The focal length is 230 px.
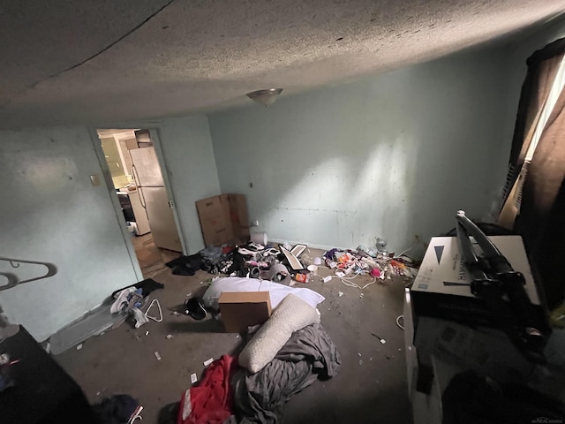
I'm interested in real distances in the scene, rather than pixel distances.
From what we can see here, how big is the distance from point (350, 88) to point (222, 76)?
1883 millimetres

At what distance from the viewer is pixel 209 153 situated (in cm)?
383

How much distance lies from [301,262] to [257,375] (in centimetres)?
165

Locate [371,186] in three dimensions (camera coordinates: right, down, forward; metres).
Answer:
(1.09, -0.31, 2.86)

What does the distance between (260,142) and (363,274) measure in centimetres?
226

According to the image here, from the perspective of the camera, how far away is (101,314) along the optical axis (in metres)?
2.54

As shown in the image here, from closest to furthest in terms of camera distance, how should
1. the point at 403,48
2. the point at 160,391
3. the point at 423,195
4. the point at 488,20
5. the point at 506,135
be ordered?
the point at 488,20
the point at 403,48
the point at 160,391
the point at 506,135
the point at 423,195

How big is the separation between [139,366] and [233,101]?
100 inches

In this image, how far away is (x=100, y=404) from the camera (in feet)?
5.18

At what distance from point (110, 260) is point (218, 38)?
295 cm

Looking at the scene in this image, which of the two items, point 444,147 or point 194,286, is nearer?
point 444,147

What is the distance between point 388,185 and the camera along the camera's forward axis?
2.76m

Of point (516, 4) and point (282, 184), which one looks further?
point (282, 184)

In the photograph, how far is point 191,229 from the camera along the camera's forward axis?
367 cm

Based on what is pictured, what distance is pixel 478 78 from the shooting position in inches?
82.0

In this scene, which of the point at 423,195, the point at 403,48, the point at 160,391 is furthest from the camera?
the point at 423,195

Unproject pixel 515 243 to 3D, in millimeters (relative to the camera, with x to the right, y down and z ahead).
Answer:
(1100, 148, 1104)

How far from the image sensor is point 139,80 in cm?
109

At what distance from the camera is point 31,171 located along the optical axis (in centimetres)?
217

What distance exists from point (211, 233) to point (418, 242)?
2.98 metres

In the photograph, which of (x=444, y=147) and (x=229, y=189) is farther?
(x=229, y=189)

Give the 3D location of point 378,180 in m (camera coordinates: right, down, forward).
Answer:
(1.15, -0.38, 2.80)

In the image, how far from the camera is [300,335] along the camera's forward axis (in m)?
1.75
